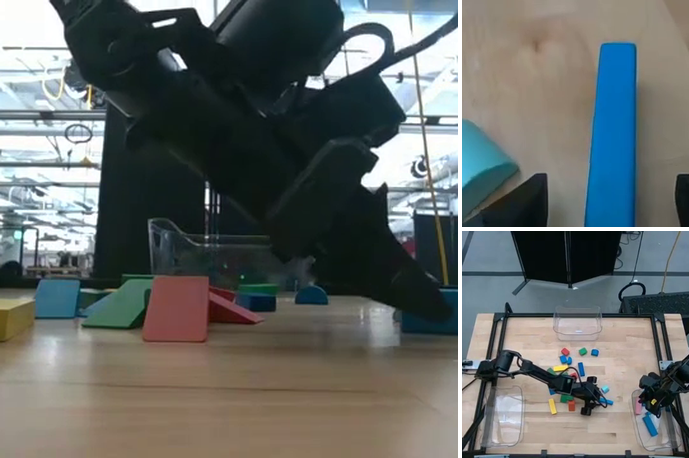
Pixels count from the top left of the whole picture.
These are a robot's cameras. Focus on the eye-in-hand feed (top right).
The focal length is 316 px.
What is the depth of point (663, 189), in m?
0.120
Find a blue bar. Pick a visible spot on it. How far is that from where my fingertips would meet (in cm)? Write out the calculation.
Where the fingertips would meet: at (612, 194), depth ≈ 11.0 cm
Blue bar: at (613, 143), depth ≈ 10.4 cm
Ahead = object depth - fingertip depth = 10.4 - 11.0 = -0.6 cm
Right of the fingertips ≈ 0.0 cm
Down from the fingertips ≈ -1.8 cm
Distance = sqrt(ahead^2 + right^2 + down^2) = sqrt((-0.6)^2 + 0.0^2 + (-1.8)^2) = 1.9 cm
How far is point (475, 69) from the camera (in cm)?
15.4
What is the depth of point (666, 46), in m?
0.156
